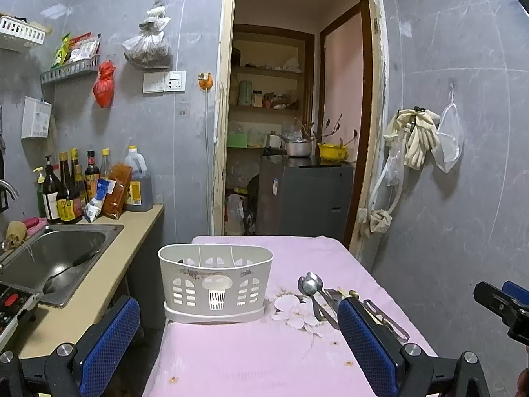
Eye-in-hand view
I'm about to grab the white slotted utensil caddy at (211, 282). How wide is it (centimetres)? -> The span of the white slotted utensil caddy at (211, 282) from edge to edge is 17.5 cm.
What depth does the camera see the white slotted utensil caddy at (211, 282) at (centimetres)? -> The range from the camera to the white slotted utensil caddy at (211, 282) is 36.9 cm.
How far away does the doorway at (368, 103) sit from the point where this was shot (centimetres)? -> The doorway at (368, 103) lies at roughly 93.3 cm from the camera.
